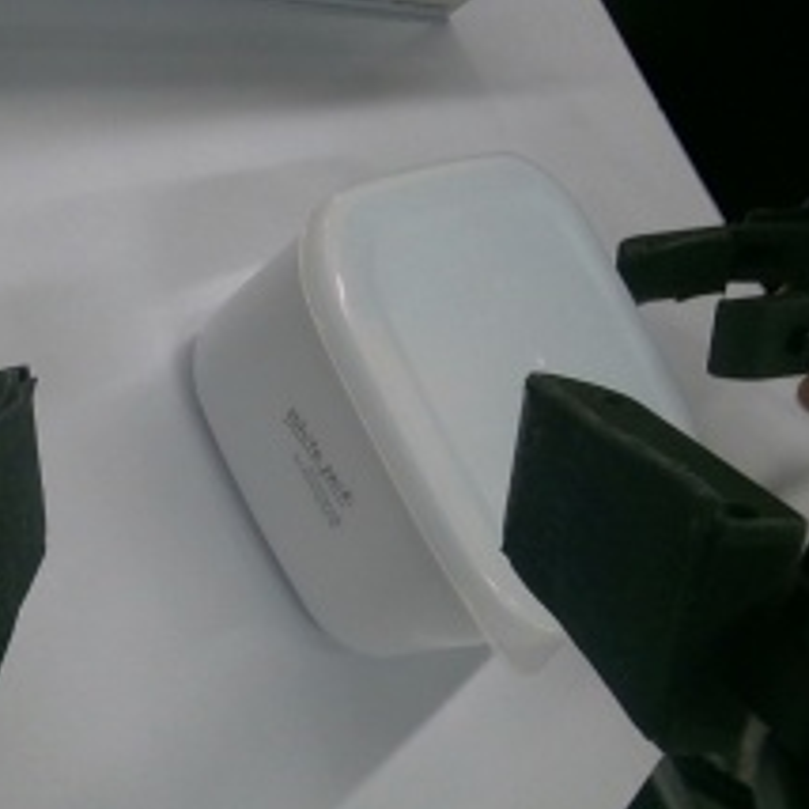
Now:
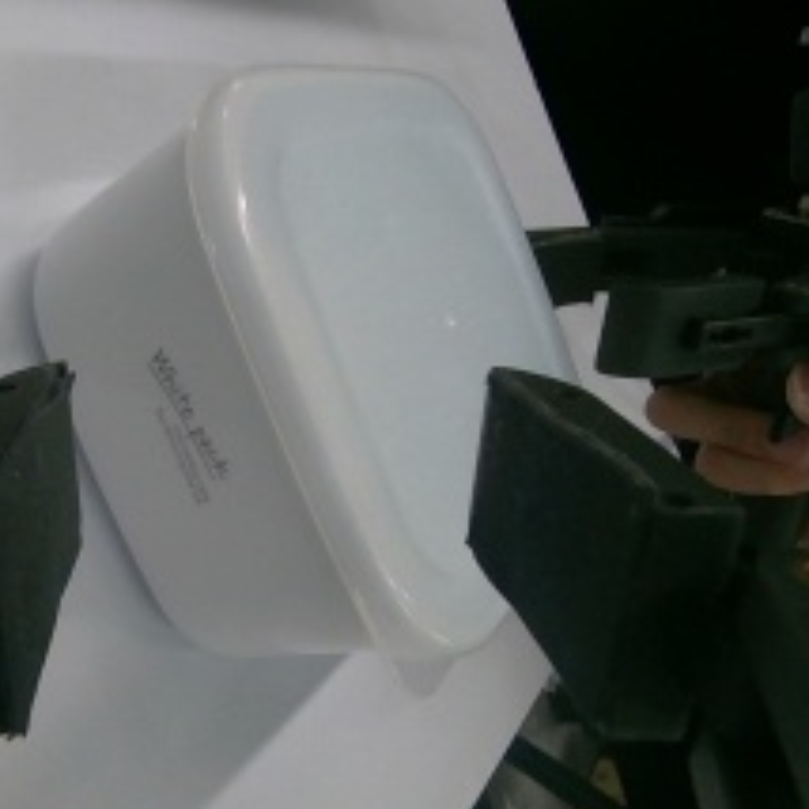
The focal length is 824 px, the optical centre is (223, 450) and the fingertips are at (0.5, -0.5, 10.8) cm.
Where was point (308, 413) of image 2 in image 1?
[411, 448]
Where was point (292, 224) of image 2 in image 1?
[385, 300]
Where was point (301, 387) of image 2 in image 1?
[404, 428]
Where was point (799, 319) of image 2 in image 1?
out of view
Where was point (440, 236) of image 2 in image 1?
[528, 287]
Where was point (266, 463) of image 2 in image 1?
[381, 488]
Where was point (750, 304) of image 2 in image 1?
out of view
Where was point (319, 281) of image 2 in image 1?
[414, 342]
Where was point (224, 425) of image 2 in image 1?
[345, 462]
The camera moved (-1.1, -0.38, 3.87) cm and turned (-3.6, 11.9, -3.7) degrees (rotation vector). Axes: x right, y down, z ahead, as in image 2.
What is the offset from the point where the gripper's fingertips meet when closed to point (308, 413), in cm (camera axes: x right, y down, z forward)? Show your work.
Match in image 1: (411, 448)
Lens distortion: small
With the camera's turn undone = (411, 448) rotated by (3.6, -11.9, 3.7) degrees = (238, 403)
Disparity in x = 238 - 308 = -70 px
Pixels from centre = 238 - 223 = 15 px
Depth = (focal length * move right - pixels from centre * move ahead) / disparity = (824 * (-1.1) - 15 * 3.87) / (-70) = (-906.4 - 58.05) / (-70) = -964.45 / (-70) = 13.8 cm
Right of the camera = (x - centre x) * depth / focal length = (308 - 223) * 13.8 / 824 = 1.4 cm
Down from the camera = (y - centre y) * depth / focal length = (413 - 450) * 13.8 / 824 = -0.6 cm
Offset = (right, down, depth) - fingertips = (1.4, -0.6, 13.8) - (0.5, -0.5, 10.8) = (0.9, -0.1, 3.0) cm
Between the fingers? no
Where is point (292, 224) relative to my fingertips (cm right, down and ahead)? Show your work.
Match in image 1: (385, 300)
Lens distortion: small
With the camera's turn undone = (385, 300) rotated by (3.6, -11.9, 3.7) degrees = (224, 255)
Disparity in x = 224 - 292 = -68 px
Pixels from centre = 224 - 223 = 1 px
Depth = (focal length * move right - pixels from centre * move ahead) / disparity = (824 * (-1.1) - 1 * 3.87) / (-68) = (-906.4 - 3.87) / (-68) = -910.27 / (-68) = 13.4 cm
Right of the camera = (x - centre x) * depth / focal length = (292 - 223) * 13.4 / 824 = 1.1 cm
Down from the camera = (y - centre y) * depth / focal length = (224 - 450) * 13.4 / 824 = -3.7 cm
Offset = (right, down, depth) - fingertips = (1.1, -3.7, 13.4) - (0.5, -0.5, 10.8) = (0.6, -3.2, 2.6) cm
Between the fingers? no
